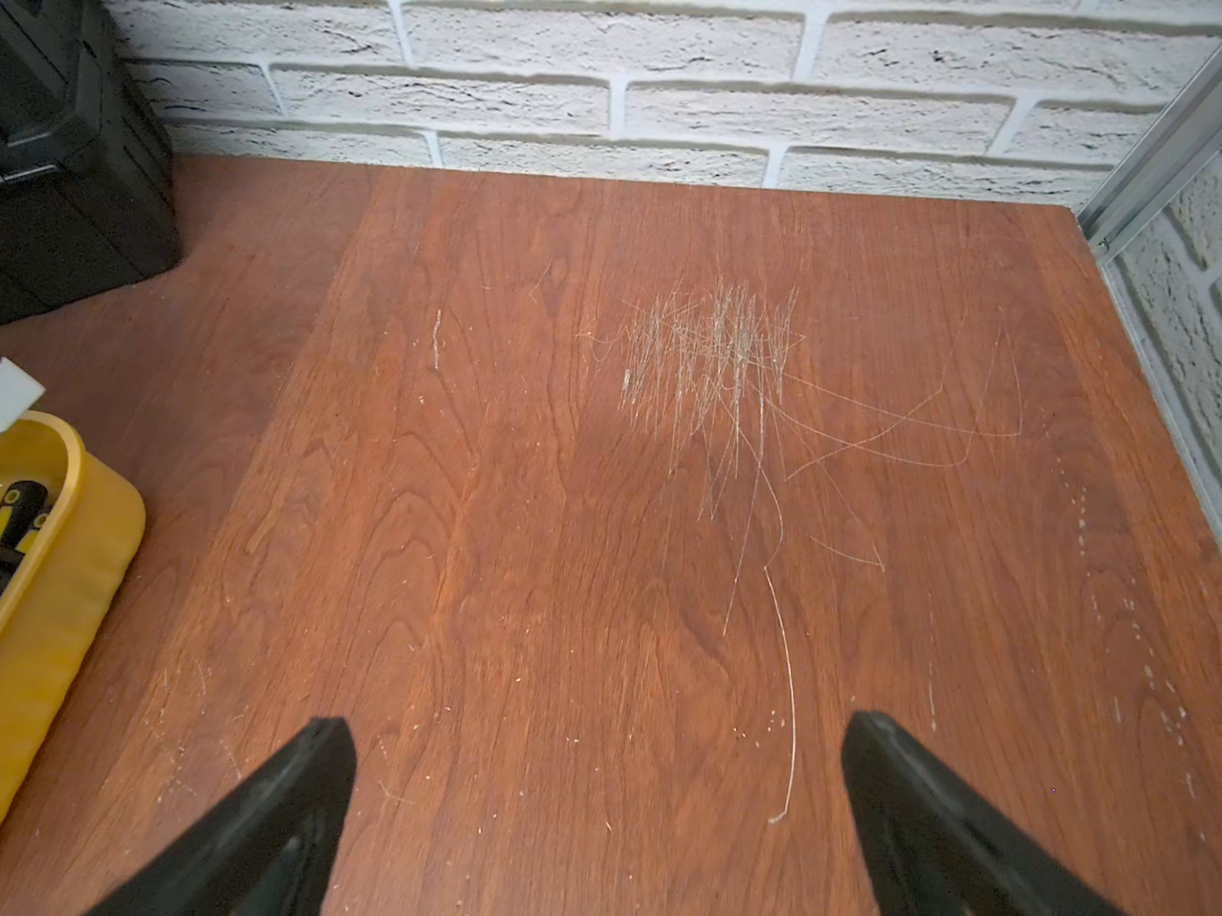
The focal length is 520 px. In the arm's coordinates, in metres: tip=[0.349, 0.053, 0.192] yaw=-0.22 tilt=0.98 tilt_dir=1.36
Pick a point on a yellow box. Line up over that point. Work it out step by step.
Yellow box: pixel (54, 574)
Going straight down, the gripper lands at: (608, 761)
Offset right in the picture ≈ -0.266 m
Offset up in the picture ≈ 0.070 m
Picture right, in the arm's axes = (cos(yaw), sin(yaw)) = (cos(-0.22), sin(-0.22)) = (0.976, -0.218)
Picture up, in the arm's axes = (-sin(yaw), cos(yaw)) = (0.218, 0.976)
Move = offset right * picture right + offset up * picture up = -0.266 * (0.976, -0.218) + 0.070 * (0.218, 0.976) = (-0.244, 0.126) m
Target = tip + move = (0.349, 0.053) + (-0.244, 0.126) = (0.105, 0.179) m
Length of the move = sqrt((-0.244)^2 + 0.126^2) = 0.275 m
Lined up to begin with (within 0.02 m)? 0.275 >= 0.02, so no
